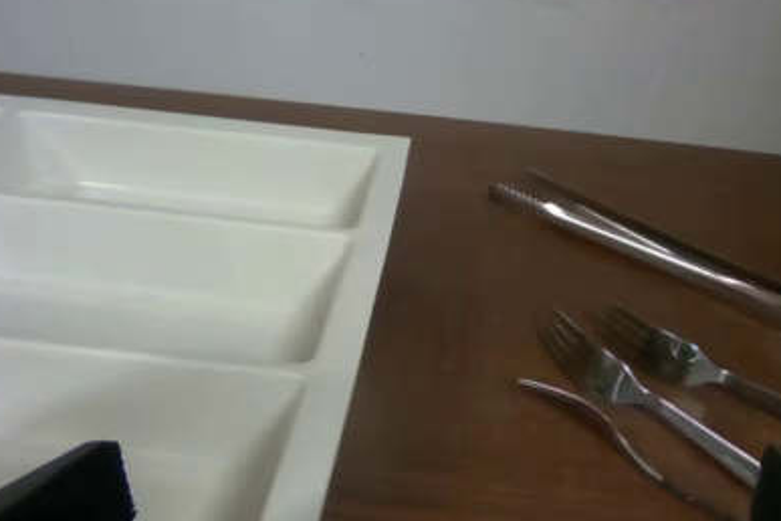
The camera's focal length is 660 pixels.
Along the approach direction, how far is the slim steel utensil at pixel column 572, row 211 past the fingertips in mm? About 363 mm.
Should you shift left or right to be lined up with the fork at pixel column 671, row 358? Right.
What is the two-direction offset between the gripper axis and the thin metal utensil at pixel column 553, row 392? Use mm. Right: 58 mm, then down: 135 mm.
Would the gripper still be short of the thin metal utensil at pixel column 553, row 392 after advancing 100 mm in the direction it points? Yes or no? Yes.
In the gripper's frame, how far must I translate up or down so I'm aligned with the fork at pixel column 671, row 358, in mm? Down: 130 mm.
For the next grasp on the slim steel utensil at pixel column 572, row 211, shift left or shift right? Right.
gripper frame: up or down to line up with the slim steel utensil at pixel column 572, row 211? Down.
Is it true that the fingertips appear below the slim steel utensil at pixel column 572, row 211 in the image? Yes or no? Yes.
